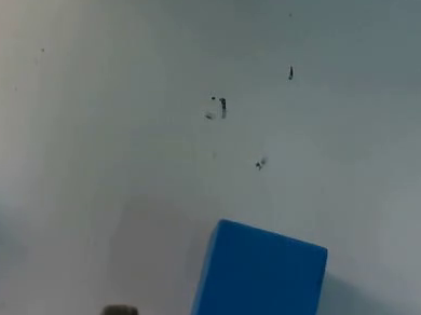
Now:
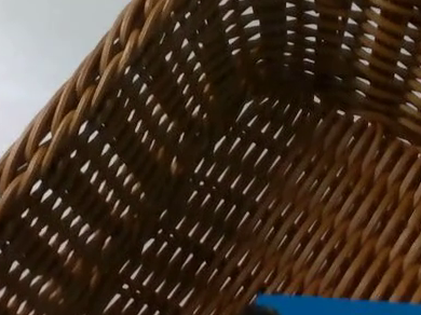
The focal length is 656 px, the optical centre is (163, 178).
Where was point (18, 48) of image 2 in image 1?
out of view
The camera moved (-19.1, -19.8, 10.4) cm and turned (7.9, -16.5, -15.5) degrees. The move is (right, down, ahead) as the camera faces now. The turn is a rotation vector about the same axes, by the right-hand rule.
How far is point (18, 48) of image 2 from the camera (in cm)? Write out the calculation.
In image 1: out of view, so can't triangulate
Depth by eye: about 45.7 cm
